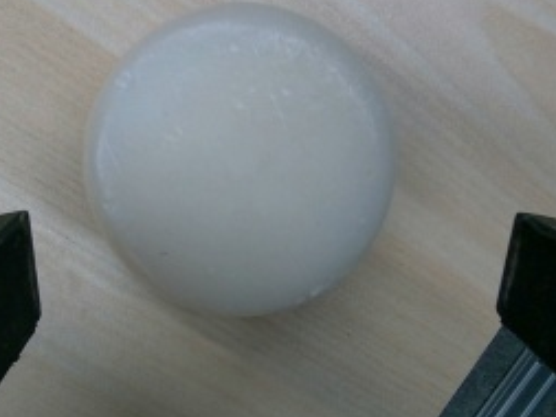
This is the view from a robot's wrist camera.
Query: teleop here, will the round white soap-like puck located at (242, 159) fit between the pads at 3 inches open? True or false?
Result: True
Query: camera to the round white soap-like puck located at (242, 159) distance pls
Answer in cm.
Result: I'd say 9.4 centimetres.
